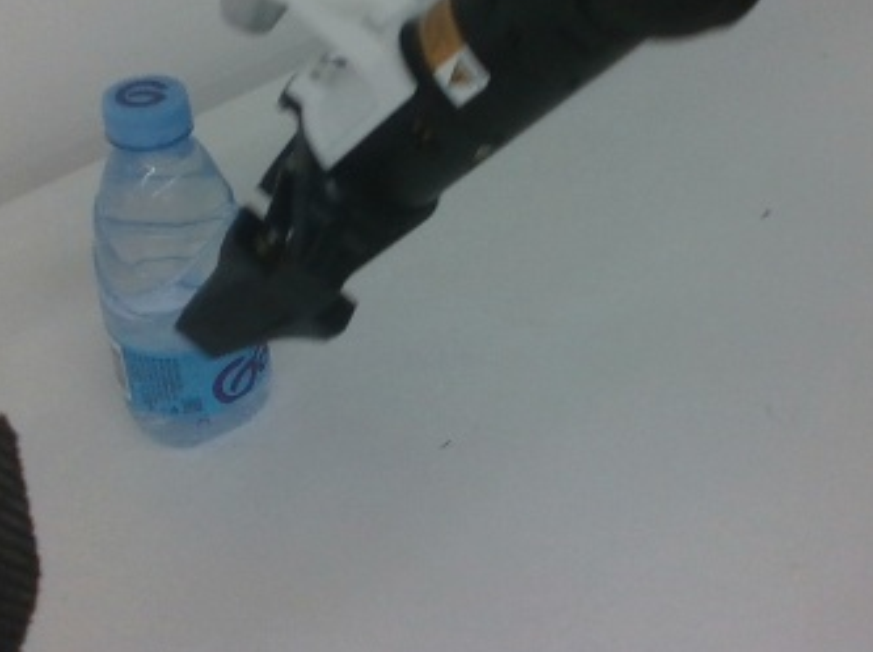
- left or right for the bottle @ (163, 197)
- left
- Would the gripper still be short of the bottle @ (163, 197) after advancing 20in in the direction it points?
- no
